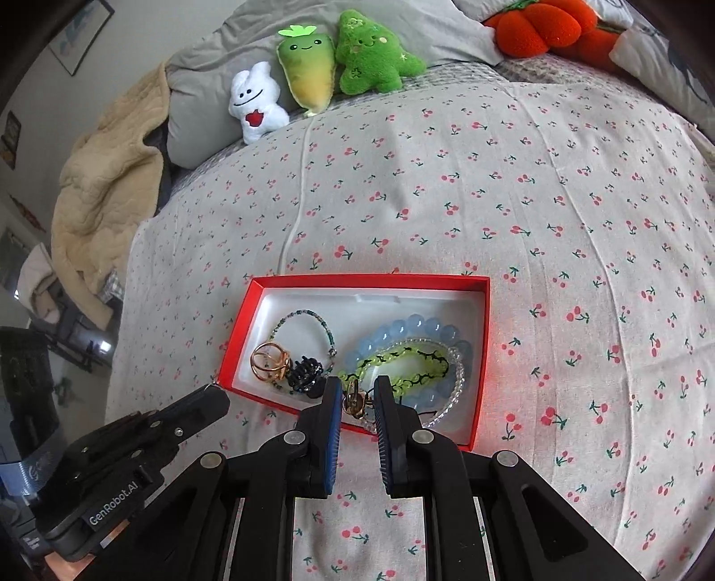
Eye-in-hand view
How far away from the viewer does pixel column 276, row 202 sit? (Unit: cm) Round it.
Roughly 33 cm.
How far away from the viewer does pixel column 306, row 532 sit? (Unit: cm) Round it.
Roughly 16 cm.
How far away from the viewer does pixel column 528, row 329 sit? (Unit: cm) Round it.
Roughly 17 cm.
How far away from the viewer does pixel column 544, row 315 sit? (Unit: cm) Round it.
Roughly 16 cm.
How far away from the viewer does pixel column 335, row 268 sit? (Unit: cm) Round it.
Roughly 24 cm.
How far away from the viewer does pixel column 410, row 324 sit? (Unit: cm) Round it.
Roughly 16 cm.
